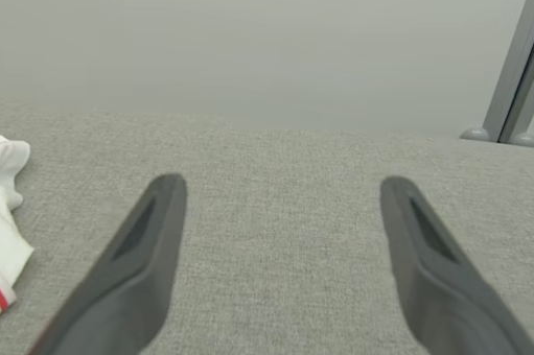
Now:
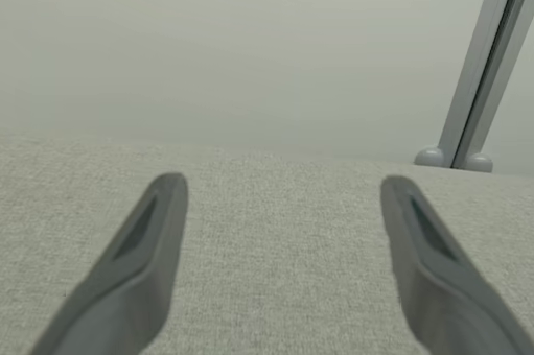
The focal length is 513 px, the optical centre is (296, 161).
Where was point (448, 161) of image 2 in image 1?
[495, 137]
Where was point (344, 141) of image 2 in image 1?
[389, 119]
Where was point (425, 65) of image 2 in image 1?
[472, 43]
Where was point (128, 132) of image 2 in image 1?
[179, 109]
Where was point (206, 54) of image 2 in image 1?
[256, 34]
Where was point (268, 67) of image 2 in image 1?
[315, 46]
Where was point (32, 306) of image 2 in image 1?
hidden
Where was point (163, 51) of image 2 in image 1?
[214, 31]
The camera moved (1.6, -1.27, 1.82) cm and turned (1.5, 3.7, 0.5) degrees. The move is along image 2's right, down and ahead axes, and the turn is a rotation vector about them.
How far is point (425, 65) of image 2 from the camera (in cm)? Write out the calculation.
In image 1: (472, 43)
Lens distortion: small
Without the rotation = (472, 43) rotated by (-1.5, -3.7, -0.5) degrees = (434, 58)
Shift in x = 434 - 425 = 9 px, too small to triangulate
Depth: about 65.0 cm
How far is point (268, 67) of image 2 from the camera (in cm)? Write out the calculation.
In image 1: (315, 46)
Lens distortion: small
Without the rotation = (315, 46) rotated by (-1.5, -3.7, -0.5) degrees = (281, 60)
Shift in x = 281 - 268 = 13 px
Pixels from centre = 281 - 296 = -15 px
Depth = (focal length * move right - pixels from centre * move ahead) / shift = (513 * 1.6 - (-15) * 1.82) / 13 = (820.8 - (-27.3)) / 13 = 848.1 / 13 = 65.2 cm
